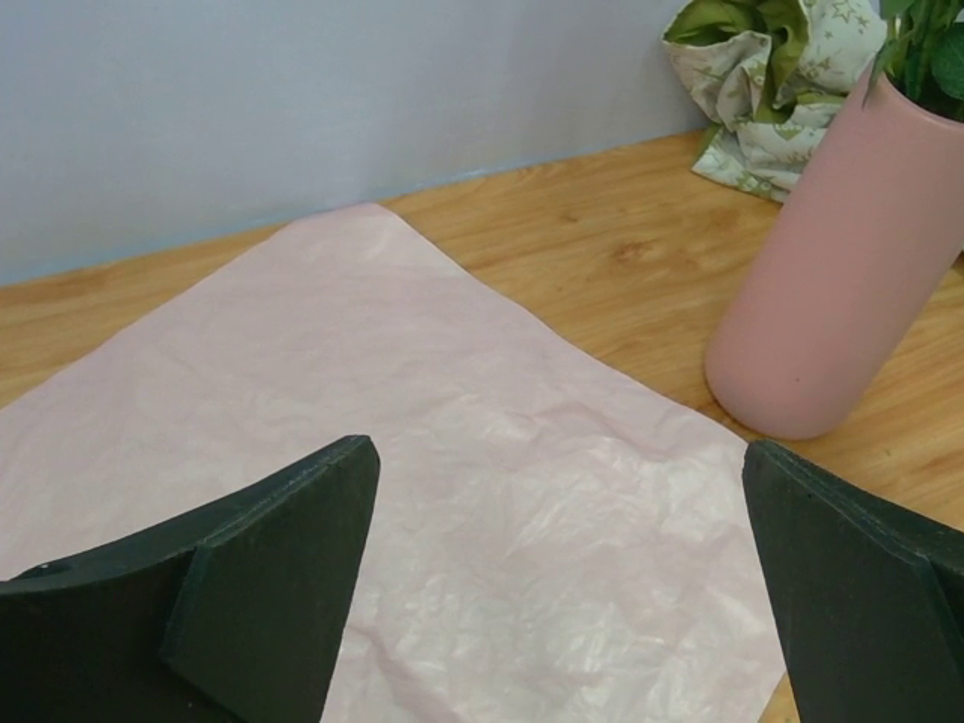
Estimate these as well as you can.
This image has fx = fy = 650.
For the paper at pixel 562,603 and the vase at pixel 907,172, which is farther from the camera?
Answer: the paper
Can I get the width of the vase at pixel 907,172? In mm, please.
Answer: ~103 mm
